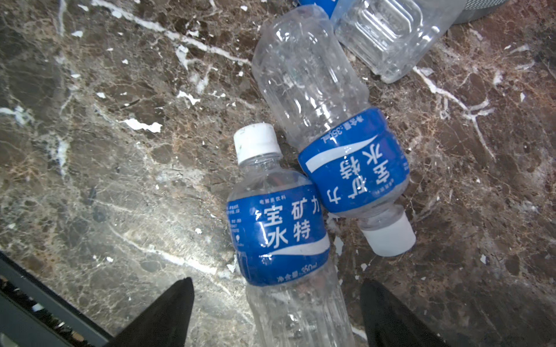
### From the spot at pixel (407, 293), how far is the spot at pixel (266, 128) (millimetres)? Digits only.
181

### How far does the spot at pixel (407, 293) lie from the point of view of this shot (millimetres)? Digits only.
173

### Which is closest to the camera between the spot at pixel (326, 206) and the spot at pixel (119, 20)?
spot at pixel (326, 206)

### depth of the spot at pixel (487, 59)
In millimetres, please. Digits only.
196

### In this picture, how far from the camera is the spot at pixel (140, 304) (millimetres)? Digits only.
156

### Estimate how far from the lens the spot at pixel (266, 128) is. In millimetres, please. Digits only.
130

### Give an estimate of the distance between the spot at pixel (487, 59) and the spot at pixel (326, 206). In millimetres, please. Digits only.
230

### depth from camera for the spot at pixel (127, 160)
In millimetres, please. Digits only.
163

